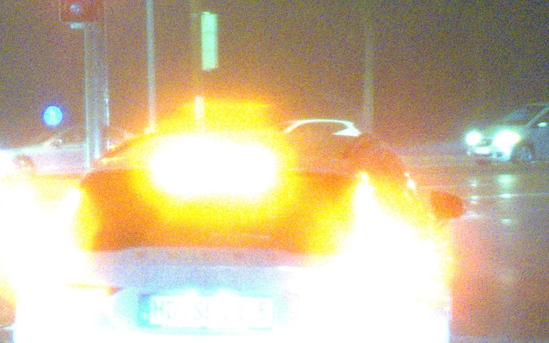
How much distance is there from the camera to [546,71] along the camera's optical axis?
66.5 meters

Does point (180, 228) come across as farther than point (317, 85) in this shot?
No

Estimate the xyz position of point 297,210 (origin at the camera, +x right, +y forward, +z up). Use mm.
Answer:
(87, 6022, -147)

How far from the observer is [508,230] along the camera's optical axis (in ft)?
64.8

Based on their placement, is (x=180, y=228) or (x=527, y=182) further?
(x=527, y=182)

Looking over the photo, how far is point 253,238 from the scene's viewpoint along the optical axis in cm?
629

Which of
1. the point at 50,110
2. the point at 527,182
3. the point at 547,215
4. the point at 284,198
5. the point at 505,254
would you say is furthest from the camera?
the point at 50,110

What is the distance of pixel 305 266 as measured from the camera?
19.5 ft

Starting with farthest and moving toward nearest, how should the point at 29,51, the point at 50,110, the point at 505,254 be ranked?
the point at 29,51 > the point at 50,110 > the point at 505,254

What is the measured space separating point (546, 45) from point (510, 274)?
50.7 metres

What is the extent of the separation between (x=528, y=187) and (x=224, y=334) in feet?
76.9

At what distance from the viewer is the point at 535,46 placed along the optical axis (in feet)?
213

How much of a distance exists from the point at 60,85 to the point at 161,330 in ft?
150

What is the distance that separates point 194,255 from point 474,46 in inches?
2380

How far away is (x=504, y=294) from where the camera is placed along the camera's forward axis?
525 inches

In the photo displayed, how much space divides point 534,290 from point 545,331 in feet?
7.71

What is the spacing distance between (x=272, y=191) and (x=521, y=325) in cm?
583

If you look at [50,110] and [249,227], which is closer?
[249,227]

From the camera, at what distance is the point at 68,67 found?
50903mm

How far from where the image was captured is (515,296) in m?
13.1

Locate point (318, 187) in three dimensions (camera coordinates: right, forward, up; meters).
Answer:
(0.17, 6.12, -0.06)

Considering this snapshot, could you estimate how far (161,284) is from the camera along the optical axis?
19.6ft

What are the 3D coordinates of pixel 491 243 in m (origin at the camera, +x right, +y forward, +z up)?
(2.41, 17.56, -0.80)
